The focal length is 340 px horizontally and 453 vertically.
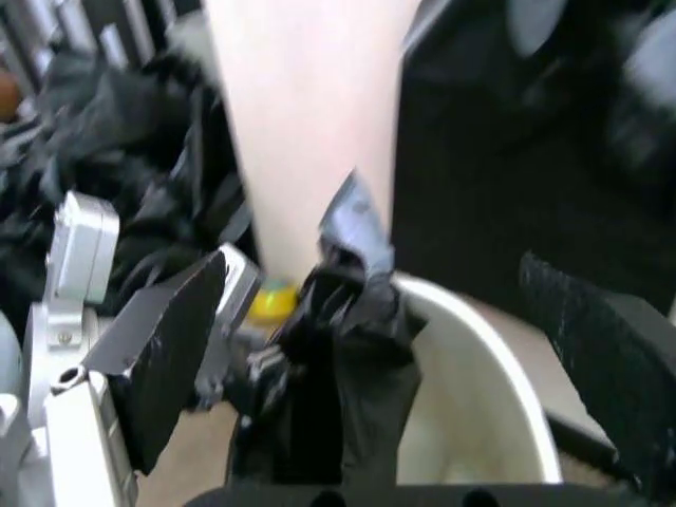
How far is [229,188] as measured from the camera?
31.52 inches

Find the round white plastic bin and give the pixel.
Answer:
(496,381)

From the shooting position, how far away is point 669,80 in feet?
0.719

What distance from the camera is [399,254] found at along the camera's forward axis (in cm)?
54.2

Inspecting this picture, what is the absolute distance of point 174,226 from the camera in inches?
29.37

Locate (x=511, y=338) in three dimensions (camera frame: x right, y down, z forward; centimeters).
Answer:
(29.4, 10.5, 55.6)

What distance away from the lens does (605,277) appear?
384mm

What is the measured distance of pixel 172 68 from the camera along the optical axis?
963 mm

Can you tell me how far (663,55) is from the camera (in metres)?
0.221

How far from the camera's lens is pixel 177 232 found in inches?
29.53
